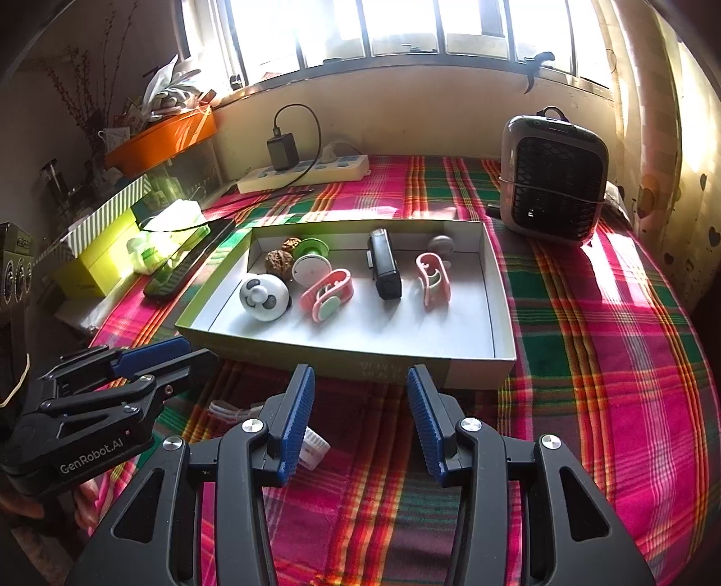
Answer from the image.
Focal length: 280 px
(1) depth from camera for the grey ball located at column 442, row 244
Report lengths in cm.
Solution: 23.2 centimeters.
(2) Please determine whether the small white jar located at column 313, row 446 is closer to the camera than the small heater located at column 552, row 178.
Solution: Yes.
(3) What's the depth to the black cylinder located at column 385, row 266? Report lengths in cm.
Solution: 21.2 centimeters.
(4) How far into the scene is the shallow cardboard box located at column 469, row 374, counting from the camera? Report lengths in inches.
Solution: 5.7 inches.
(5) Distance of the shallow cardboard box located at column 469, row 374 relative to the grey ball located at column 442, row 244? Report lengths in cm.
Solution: 12.7 centimeters.
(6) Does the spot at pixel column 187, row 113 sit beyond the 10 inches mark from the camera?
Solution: Yes.
